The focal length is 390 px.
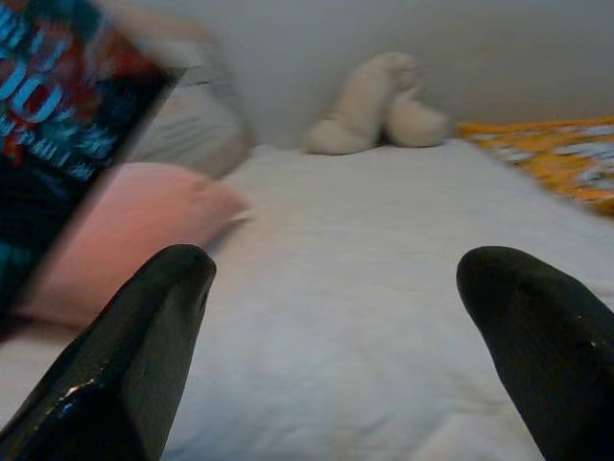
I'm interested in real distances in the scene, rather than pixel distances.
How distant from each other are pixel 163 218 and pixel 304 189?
1.537 ft

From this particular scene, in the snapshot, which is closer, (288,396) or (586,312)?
(586,312)

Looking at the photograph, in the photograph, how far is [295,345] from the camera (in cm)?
42.8

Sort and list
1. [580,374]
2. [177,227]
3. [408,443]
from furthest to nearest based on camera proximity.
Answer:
[177,227], [408,443], [580,374]

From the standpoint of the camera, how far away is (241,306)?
49.5cm

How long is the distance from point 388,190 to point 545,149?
20.10 inches

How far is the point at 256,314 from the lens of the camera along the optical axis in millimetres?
479

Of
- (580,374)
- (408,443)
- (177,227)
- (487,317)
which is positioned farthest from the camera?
(177,227)

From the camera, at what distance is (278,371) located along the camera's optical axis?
0.402m

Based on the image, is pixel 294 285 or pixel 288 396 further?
pixel 294 285

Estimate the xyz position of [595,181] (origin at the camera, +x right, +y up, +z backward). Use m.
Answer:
(0.589, 0.097, -0.795)

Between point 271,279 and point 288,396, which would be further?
point 271,279

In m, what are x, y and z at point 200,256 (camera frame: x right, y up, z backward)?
(-0.026, -0.007, -0.097)

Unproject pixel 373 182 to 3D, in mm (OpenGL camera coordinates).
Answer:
(162, 108, -942)

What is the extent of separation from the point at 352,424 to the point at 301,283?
0.214 metres

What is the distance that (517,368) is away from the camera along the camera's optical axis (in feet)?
0.267

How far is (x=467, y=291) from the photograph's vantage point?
101 mm

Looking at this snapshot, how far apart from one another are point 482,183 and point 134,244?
0.739 metres

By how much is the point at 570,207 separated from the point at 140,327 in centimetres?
82.6

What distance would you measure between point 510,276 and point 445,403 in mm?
327

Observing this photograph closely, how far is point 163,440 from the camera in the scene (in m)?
0.075

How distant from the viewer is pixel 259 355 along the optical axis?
0.420 metres

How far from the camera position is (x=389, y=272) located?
1.798ft
